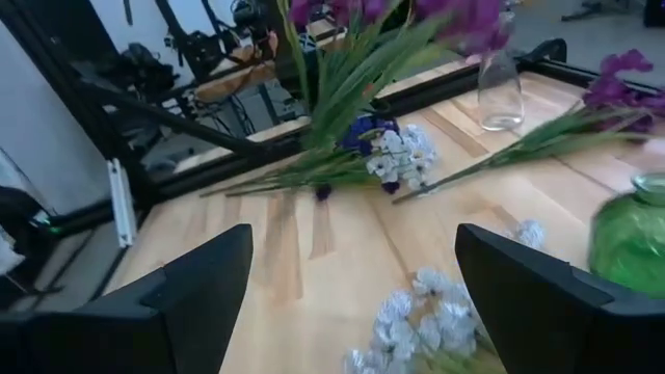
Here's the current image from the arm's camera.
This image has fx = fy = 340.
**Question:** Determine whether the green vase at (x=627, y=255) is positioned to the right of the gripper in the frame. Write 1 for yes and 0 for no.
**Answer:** 1

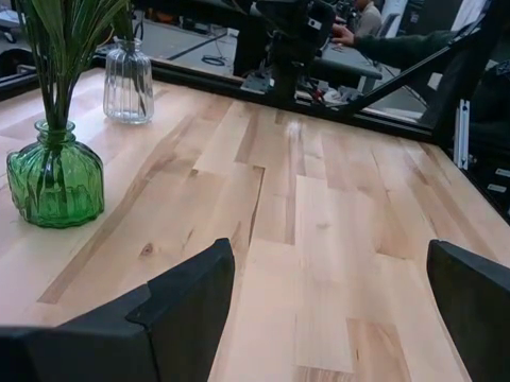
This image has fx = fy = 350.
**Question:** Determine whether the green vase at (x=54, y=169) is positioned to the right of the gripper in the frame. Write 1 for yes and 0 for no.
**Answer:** 0

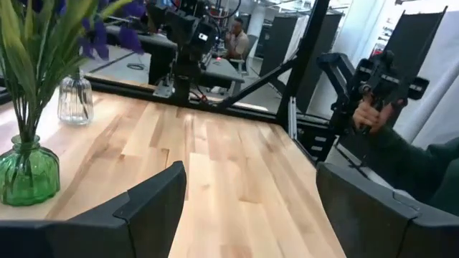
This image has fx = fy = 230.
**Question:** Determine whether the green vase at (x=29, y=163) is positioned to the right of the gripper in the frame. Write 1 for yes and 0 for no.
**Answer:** 0

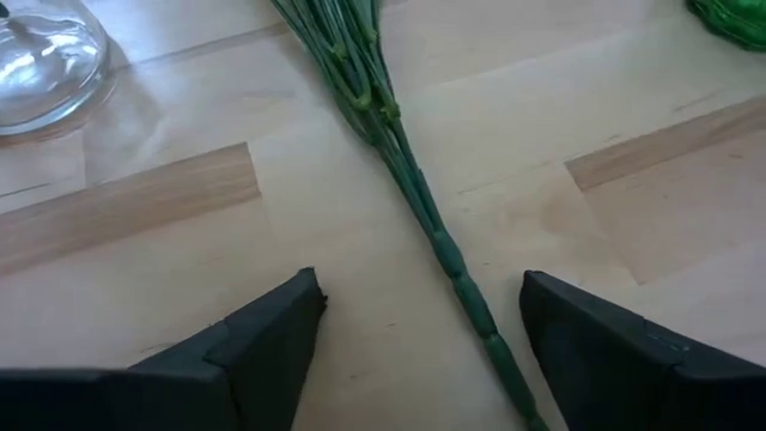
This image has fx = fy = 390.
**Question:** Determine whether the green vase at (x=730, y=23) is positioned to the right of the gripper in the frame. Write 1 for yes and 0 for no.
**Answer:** 1

